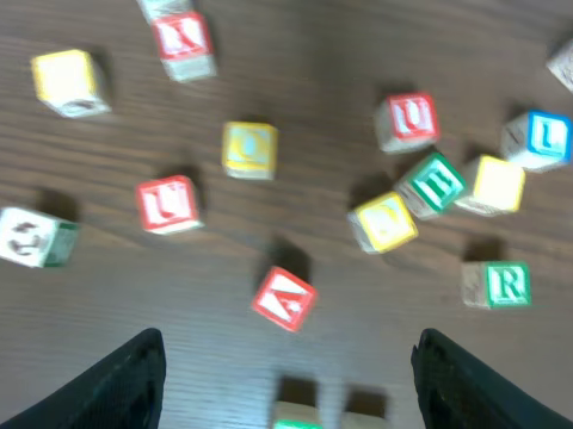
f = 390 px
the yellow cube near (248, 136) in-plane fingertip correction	1 inch left and 0 inches up.
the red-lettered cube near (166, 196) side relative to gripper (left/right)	Left.
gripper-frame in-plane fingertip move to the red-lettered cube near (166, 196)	You'd move 3 inches left and 1 inch down.
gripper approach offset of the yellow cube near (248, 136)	7 inches.
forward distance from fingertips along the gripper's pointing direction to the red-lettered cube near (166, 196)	6 inches.
